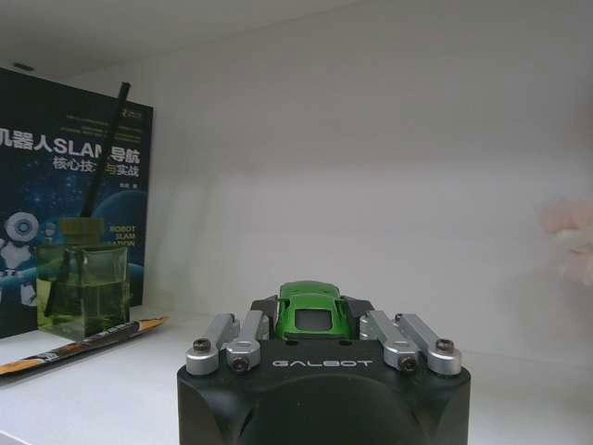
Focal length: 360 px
farther from camera: the spot at column 199, row 48 or the spot at column 119, row 273? The spot at column 199, row 48 is more distant.
Need depth of the reed diffuser at column 84, row 288 from the camera. Depth: 33.0 centimetres.
the spot at column 113, row 273 or the spot at column 137, row 373 nearer to camera The spot at column 137, row 373, by the look of it.
